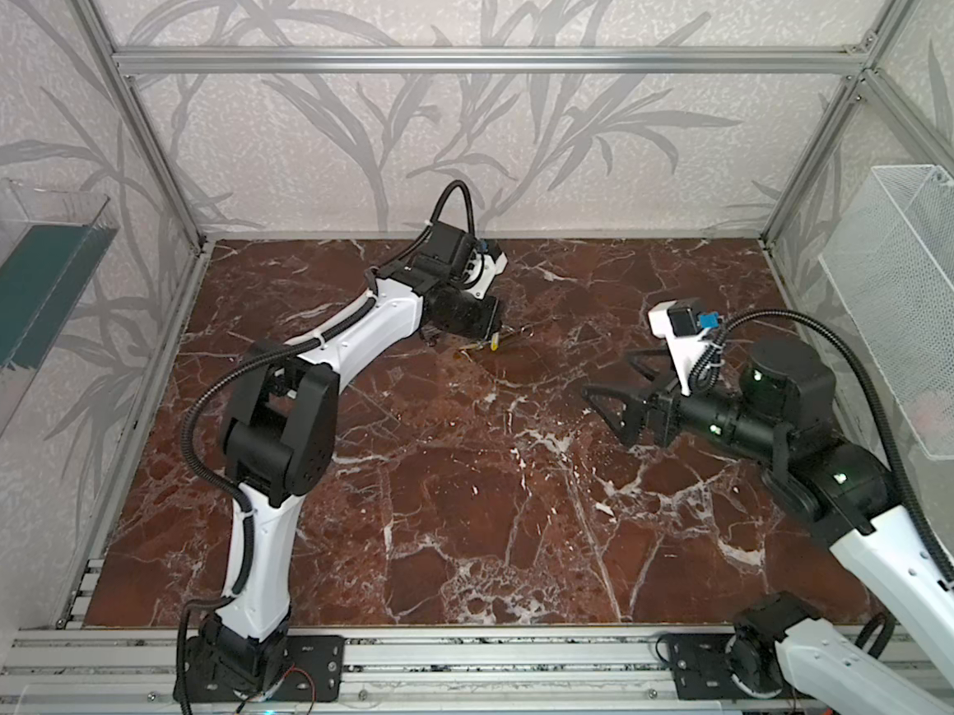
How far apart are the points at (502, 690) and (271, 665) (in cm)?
28.0
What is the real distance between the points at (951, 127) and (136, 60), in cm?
120.8
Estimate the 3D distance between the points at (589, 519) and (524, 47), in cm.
73.5
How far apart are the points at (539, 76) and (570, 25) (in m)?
0.100
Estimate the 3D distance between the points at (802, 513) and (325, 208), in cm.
98.8
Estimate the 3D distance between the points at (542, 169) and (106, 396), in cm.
86.2
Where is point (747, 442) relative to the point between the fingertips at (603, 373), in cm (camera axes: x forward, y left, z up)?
-11.9, -11.0, -5.0
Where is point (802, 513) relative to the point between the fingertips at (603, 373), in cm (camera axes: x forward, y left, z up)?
-19.1, -12.2, -9.2
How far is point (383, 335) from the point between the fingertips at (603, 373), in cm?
25.9
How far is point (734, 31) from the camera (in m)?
0.965
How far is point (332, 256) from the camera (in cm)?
121.9
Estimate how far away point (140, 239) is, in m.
1.095
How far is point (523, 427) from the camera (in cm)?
97.0
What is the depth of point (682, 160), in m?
1.158
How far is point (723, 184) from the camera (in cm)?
120.7
